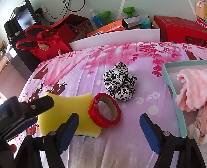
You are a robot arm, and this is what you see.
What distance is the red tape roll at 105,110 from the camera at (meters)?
About 0.17 m.
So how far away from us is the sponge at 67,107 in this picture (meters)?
That's 0.13 m.
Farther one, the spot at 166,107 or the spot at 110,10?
The spot at 110,10 is further.
